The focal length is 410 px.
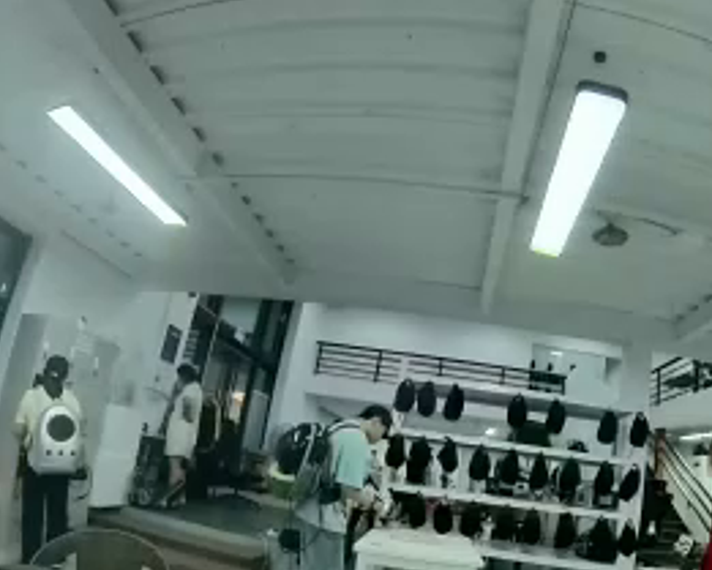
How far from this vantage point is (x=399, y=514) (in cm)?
252.3

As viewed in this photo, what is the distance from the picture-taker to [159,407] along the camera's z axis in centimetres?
455.7

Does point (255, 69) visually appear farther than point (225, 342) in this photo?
No

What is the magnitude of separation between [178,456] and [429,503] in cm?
297.7

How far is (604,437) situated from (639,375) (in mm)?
1032

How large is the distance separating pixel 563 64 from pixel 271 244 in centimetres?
278.0

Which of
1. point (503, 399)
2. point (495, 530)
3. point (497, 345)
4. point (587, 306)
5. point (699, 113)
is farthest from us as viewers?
point (497, 345)

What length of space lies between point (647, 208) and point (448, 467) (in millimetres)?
2171

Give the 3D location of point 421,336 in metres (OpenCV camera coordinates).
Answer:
(0.656, 0.513, 4.176)

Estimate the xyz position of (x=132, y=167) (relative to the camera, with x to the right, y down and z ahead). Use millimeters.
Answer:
(-1319, -735, 2493)

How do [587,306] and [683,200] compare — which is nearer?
[683,200]

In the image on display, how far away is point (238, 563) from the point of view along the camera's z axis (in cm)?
281.9

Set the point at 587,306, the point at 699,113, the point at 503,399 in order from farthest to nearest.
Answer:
the point at 587,306, the point at 503,399, the point at 699,113

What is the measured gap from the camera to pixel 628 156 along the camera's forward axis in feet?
6.289

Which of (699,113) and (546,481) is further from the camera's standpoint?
(546,481)

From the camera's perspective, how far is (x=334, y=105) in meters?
2.275

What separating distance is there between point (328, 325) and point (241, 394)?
4.475 ft

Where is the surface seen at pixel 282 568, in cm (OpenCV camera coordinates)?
(-73.8, 231.3, 296.8)

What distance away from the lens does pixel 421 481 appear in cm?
265.9

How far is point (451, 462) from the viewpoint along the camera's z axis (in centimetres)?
263.6

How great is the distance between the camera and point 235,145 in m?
2.754

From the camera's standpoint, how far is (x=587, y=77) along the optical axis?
1.646m

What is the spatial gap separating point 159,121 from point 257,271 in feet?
6.912
